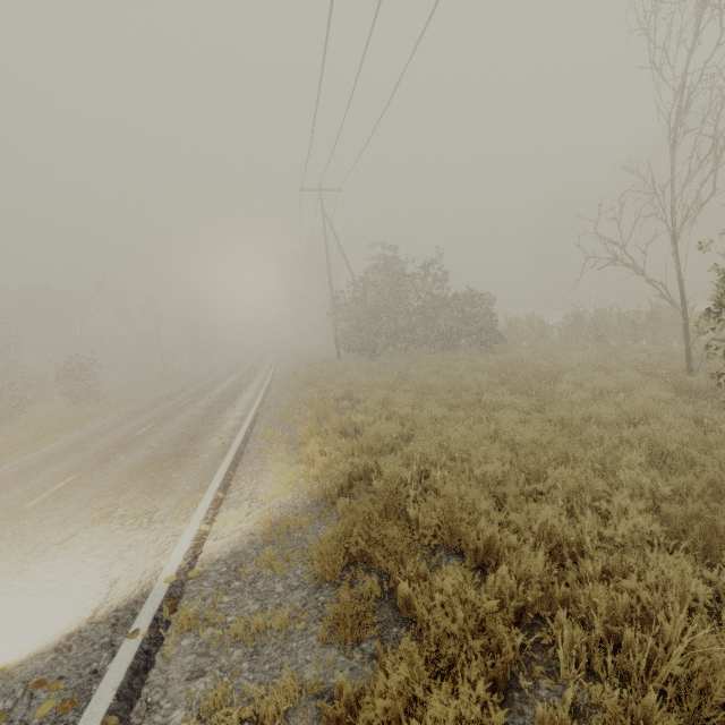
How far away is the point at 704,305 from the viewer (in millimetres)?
26359

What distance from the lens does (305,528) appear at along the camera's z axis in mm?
5184

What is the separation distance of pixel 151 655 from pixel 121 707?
1.58ft

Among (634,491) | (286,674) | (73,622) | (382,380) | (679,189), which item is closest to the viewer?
(286,674)

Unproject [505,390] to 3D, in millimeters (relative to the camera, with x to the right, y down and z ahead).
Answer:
(3941, 763, 9969)

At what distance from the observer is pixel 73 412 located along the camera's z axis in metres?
18.9

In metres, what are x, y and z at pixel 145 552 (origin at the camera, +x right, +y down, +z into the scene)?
(-2.93, 2.56, 4.90)

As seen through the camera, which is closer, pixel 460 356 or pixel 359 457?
pixel 359 457

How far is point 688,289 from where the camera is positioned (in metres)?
28.0

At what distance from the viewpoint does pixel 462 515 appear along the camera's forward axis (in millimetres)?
4086

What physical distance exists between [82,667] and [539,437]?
20.9 ft

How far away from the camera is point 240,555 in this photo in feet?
15.6

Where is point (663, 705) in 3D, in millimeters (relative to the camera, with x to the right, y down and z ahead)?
(1948, 2219, 2348)

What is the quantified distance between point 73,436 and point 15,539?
1009 centimetres

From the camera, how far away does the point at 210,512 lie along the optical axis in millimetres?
5898

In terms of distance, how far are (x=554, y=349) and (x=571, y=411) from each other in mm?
9327

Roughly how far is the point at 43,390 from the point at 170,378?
28.4ft

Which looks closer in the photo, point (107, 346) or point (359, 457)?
point (359, 457)

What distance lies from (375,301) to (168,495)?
51.0 feet

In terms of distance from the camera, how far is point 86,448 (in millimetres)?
11133

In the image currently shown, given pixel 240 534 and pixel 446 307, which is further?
pixel 446 307

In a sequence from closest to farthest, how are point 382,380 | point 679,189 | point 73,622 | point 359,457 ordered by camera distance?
point 73,622 < point 359,457 < point 382,380 < point 679,189
